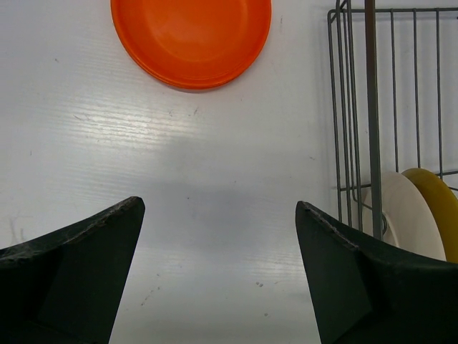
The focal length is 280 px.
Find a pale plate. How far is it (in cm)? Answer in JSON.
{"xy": [402, 215], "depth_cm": 23.6}
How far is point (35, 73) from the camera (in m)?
0.263
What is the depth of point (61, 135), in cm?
27.3
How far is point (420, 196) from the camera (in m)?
0.235
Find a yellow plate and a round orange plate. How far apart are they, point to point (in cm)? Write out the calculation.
Yellow plate: pixel (438, 208), depth ≈ 23.0 cm
Round orange plate: pixel (192, 36), depth ≈ 28.2 cm
Gap across the image ≈ 26.9 cm
Depth gap = 28.2 − 23.0 = 5.2 cm
Distance = √(gap across the image² + depth gap²) = √(26.9² + 5.2²) = 27.4 cm
